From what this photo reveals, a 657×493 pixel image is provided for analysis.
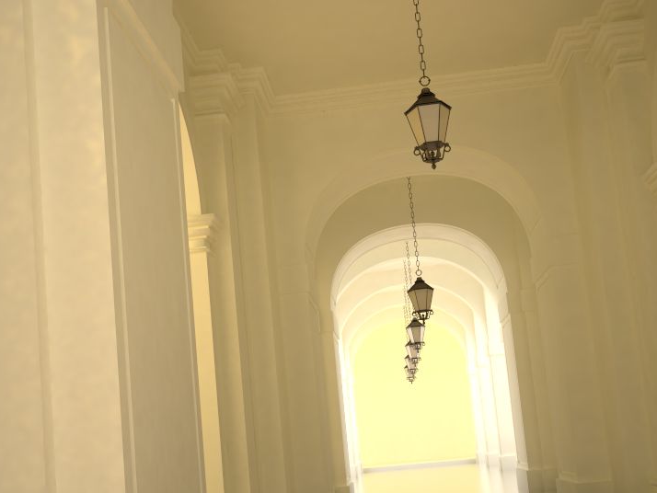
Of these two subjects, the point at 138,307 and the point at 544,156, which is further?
the point at 544,156

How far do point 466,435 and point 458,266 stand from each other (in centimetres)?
1743

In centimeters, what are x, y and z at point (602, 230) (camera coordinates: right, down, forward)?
(366, -20, 1090)

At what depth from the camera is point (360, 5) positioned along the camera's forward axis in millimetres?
10385

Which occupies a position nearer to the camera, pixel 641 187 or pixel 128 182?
pixel 128 182

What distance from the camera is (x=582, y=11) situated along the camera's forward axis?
434 inches

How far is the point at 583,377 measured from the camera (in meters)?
11.4

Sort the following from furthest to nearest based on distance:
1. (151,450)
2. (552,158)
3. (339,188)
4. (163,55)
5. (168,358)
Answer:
1. (339,188)
2. (552,158)
3. (163,55)
4. (168,358)
5. (151,450)

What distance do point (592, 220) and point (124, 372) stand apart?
8.90 meters

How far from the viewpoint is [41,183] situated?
3630mm

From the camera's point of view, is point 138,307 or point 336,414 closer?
point 138,307

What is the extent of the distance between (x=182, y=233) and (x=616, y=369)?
7.45m

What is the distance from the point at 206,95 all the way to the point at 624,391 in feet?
22.0

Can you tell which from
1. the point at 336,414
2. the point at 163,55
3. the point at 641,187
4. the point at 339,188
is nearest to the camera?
the point at 163,55

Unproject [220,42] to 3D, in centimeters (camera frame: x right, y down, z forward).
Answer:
(-141, -262, 1093)

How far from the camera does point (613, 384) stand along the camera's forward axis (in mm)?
10612

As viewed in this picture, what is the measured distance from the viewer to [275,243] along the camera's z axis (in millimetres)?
12310

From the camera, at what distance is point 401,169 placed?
13.4 meters

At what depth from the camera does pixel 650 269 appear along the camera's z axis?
9.97m

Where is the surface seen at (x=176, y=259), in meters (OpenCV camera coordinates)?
(-0.87, 0.08, 4.62)

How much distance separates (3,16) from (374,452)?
116 feet

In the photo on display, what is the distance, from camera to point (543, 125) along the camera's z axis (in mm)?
12359

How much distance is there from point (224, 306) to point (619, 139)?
5593mm
